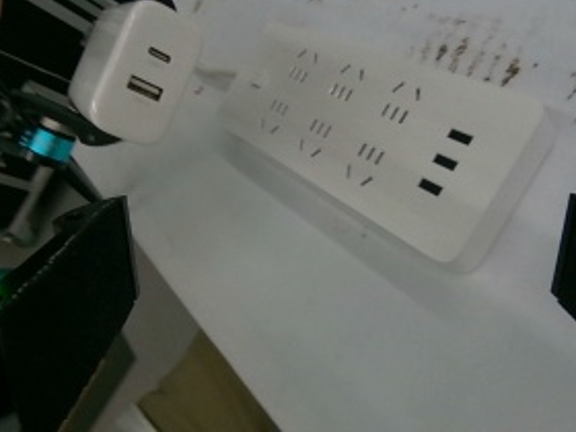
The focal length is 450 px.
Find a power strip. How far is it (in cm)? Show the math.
Position in the image: (418, 142)
Endpoints: (340, 199), (422, 66)
Size in pixels = sqrt((422 - 340)**2 + (199 - 66)**2) = 156 px
Actual size ~ 8.4 cm
Distance from the camera = focal length * actual size / size in pixels = 450 * 8.4 / 156 = 24.2 cm
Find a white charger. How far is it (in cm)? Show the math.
Position in the image: (140, 56)
Endpoints: (107, 130), (162, 6)
Size in pixels = sqrt((162 - 107)**2 + (130 - 6)**2) = 136 px
Actual size ~ 4.5 cm
Distance from the camera = focal length * actual size / size in pixels = 450 * 4.5 / 136 = 14.9 cm
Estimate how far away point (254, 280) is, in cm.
30.4
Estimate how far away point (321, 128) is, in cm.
27.1
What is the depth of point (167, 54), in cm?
15.2
